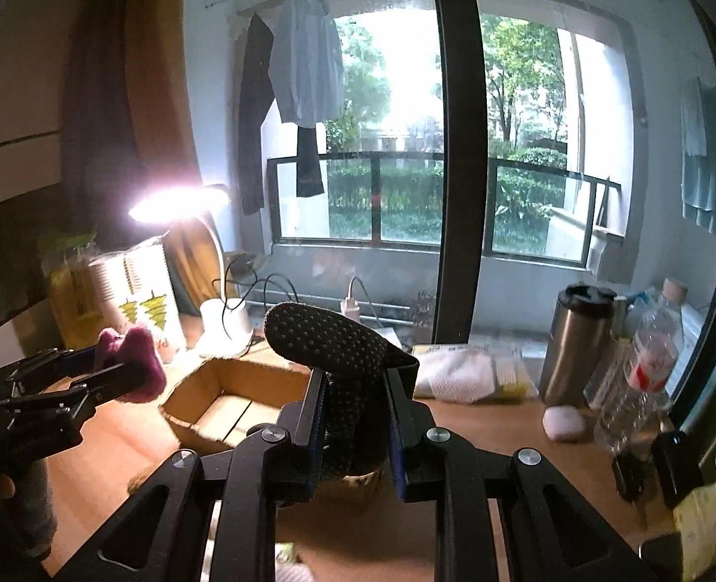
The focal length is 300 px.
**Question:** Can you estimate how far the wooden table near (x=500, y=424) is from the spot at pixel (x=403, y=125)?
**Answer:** Roughly 527 millimeters

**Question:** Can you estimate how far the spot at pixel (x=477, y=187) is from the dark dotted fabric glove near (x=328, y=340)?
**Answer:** Roughly 448 millimeters

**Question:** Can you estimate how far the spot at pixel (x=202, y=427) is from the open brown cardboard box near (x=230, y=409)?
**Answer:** Roughly 50 millimeters

